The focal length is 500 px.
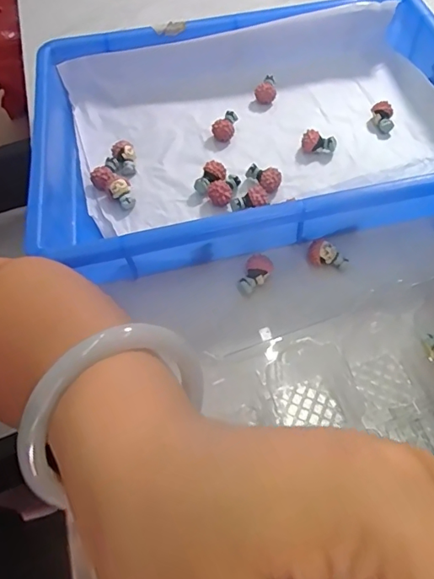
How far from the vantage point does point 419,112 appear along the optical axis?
438 mm

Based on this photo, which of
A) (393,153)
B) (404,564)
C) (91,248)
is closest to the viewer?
(404,564)

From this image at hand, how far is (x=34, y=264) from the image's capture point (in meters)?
0.281

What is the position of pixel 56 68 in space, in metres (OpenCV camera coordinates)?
(-0.146, -0.201, 0.436)

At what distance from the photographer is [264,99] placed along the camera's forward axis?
1.490ft

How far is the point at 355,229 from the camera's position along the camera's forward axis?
374mm

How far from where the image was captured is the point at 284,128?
1.442 feet

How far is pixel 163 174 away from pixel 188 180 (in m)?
0.023

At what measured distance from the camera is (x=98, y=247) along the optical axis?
32.2cm

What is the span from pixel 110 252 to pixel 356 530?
0.847 feet

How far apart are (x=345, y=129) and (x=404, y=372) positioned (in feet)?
0.734

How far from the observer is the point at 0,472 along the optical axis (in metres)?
0.513

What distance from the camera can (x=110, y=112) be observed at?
46.4 centimetres

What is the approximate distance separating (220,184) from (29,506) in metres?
0.336

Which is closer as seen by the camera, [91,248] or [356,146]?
[91,248]

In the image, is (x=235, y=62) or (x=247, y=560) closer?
(x=247, y=560)

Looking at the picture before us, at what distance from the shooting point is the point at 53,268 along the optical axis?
28.1 centimetres

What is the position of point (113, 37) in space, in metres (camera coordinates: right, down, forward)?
(-0.095, -0.230, 0.430)

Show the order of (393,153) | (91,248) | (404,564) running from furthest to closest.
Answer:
1. (393,153)
2. (91,248)
3. (404,564)

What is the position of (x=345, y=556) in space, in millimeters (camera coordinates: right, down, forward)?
(23, 45, 94)

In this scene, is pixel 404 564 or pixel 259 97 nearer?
pixel 404 564

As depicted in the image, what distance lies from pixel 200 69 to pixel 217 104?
37 mm

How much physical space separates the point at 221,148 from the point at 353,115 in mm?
130
